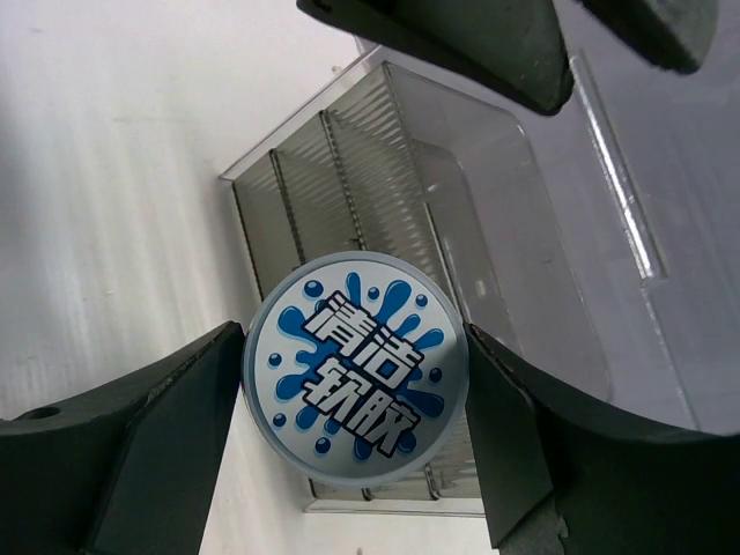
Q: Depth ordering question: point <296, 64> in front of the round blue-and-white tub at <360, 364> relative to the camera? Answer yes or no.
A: no
